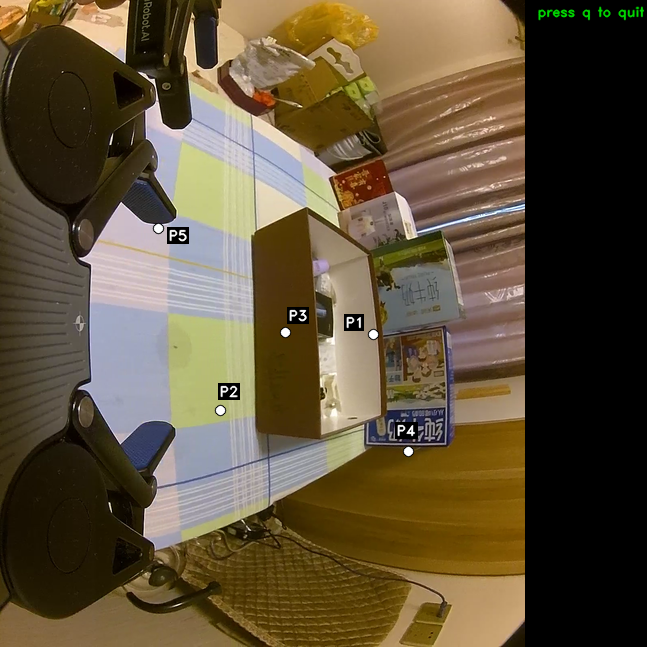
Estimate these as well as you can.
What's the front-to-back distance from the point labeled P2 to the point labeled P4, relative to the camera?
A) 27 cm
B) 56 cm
A) 27 cm

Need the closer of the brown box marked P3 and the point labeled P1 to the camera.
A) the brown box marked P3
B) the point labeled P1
A) the brown box marked P3

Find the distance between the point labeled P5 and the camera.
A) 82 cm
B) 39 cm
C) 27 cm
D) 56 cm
B) 39 cm

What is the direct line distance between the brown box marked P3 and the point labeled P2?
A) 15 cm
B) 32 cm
A) 15 cm

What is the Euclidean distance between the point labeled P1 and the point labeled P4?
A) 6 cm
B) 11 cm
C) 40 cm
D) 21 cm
C) 40 cm

